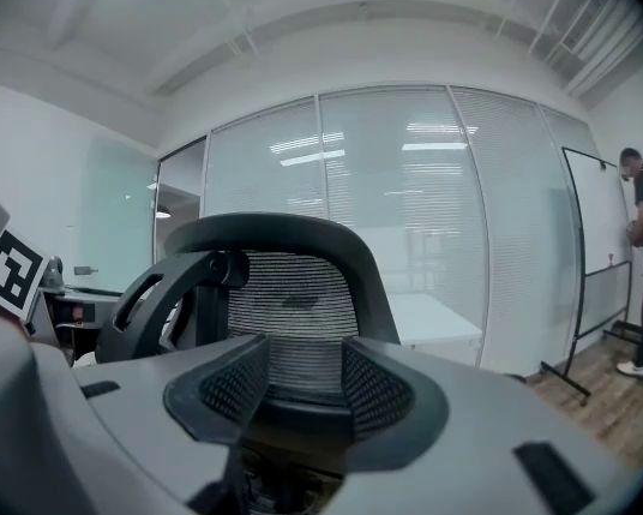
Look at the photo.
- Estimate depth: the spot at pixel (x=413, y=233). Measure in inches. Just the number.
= 42.4
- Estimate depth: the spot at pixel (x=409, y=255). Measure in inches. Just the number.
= 42.8
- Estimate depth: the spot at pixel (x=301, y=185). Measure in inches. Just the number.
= 47.6
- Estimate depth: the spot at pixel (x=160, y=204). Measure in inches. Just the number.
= 64.3
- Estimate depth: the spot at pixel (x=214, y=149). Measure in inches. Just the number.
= 53.8
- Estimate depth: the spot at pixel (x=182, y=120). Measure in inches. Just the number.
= 57.8
